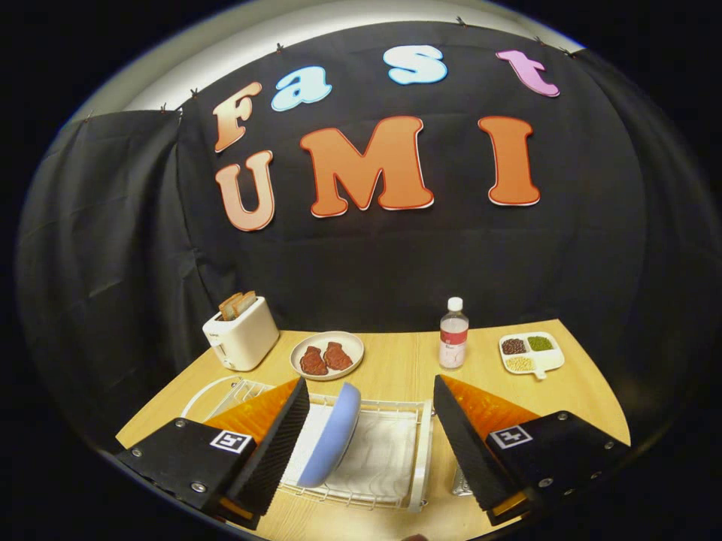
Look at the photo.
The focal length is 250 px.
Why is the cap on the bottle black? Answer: It isn't; the cap is white.
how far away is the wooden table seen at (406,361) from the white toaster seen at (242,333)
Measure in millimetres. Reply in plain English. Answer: The segment joining the white toaster seen at (242,333) and the wooden table seen at (406,361) has a length of 402 mm.
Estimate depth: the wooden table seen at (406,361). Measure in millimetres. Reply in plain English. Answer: The wooden table seen at (406,361) lies at roughly 539 mm from the camera.
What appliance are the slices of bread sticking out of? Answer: Toaster
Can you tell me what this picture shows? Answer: A two-jawed gripper reaches over a wooden table with kitchen items on it, in front of a black curtain decorated with colourful letters.
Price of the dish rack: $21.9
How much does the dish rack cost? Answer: $21.9
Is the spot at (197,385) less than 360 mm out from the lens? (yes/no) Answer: no
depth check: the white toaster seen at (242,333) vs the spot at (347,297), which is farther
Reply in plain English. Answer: When the white toaster seen at (242,333) and the spot at (347,297) are compared by camera distance, the farther is the spot at (347,297).
